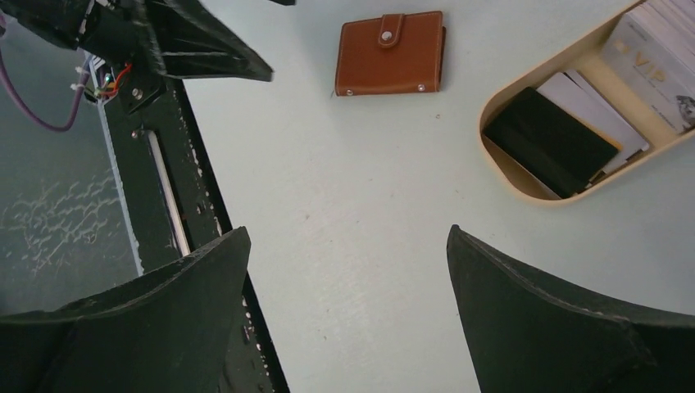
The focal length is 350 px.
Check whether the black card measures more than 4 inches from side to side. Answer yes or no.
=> No.
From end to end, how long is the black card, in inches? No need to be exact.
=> ~3 inches.
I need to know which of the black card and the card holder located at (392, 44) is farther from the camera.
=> The card holder.
